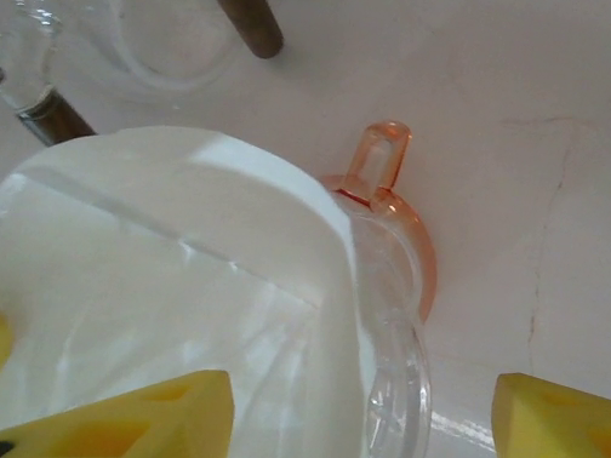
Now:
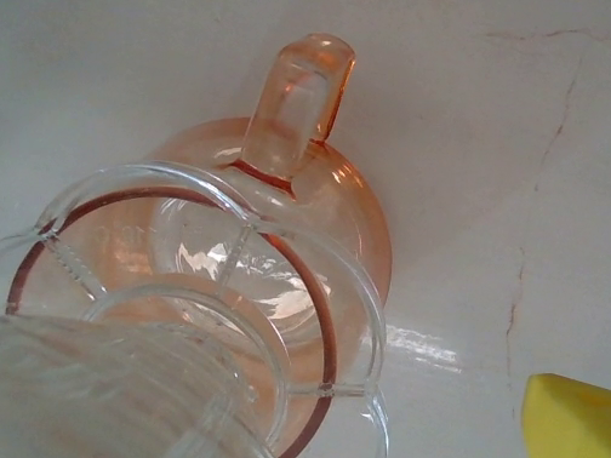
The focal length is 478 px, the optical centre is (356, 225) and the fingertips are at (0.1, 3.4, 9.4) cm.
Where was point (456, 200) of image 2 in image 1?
[486, 235]
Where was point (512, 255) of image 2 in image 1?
[529, 277]
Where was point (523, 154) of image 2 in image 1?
[534, 202]
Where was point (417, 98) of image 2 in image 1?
[456, 164]
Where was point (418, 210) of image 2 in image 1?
[458, 242]
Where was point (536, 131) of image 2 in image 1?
[542, 186]
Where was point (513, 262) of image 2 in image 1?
[531, 283]
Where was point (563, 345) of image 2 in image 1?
[574, 352]
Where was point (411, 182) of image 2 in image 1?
[453, 222]
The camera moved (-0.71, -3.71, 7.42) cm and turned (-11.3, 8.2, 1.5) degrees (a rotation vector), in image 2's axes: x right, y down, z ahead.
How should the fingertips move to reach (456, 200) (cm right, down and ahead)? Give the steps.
Match in image 1: (486, 235)
Lens distortion: small
Without the rotation = (486, 235) rotated by (11.3, -8.2, -1.5) degrees = (415, 138)
Parallax in y = 138 − 200 = -62 px
Pixels from centre = 138 − 225 = -87 px
Depth = (focal length × move down − pixels from centre × move ahead) ÷ parallax = (478 × (-3.71) − (-87) × 7.42) ÷ (-62) = (-1773.38 − (-645.54)) ÷ (-62) = -1127.84 ÷ (-62) = 18.2 cm
Right of the camera = (x − centre x) × depth ÷ focal length = (456 − 356) × 18.2 ÷ 478 = 3.8 cm
Down from the camera = (y − centre y) × depth ÷ focal length = (200 − 225) × 18.2 ÷ 478 = -1.0 cm
From the fingertips = (right, down, depth) − fingertips = (3.8, -1.0, 18.2) − (0.1, 3.4, 9.4) = (3.7, -4.4, 8.8) cm
Between the fingers? no
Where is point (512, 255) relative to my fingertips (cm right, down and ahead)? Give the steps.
Match in image 1: (529, 277)
Lens distortion: small
Without the rotation = (529, 277) rotated by (11.3, -8.2, -1.5) degrees = (455, 179)
Parallax in y = 179 − 255 = -76 px
Pixels from centre = 179 − 225 = -46 px
Depth = (focal length × move down − pixels from centre × move ahead) ÷ parallax = (478 × (-3.71) − (-46) × 7.42) ÷ (-76) = (-1773.38 − (-341.32)) ÷ (-76) = -1432.06 ÷ (-76) = 18.8 cm
Right of the camera = (x − centre x) × depth ÷ focal length = (512 − 356) × 18.8 ÷ 478 = 6.1 cm
Down from the camera = (y − centre y) × depth ÷ focal length = (255 − 225) × 18.8 ÷ 478 = 1.2 cm
From the fingertips = (right, down, depth) − fingertips = (6.1, 1.2, 18.8) − (0.1, 3.4, 9.4) = (6.0, -2.2, 9.4) cm
Between the fingers? no
